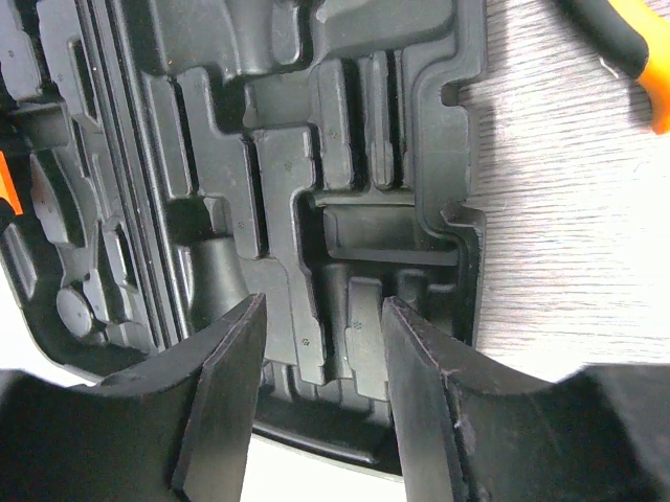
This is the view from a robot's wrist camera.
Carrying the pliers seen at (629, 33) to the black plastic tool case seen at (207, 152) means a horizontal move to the left in the frame.
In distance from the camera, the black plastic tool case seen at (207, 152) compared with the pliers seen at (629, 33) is farther.
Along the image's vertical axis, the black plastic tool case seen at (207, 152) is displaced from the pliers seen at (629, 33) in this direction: down.
